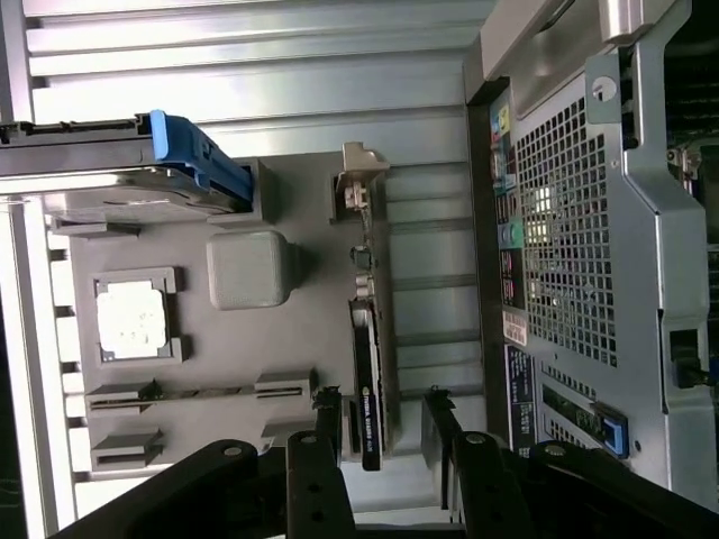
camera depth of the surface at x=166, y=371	304 mm
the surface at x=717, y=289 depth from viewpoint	296 mm
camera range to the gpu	233 mm
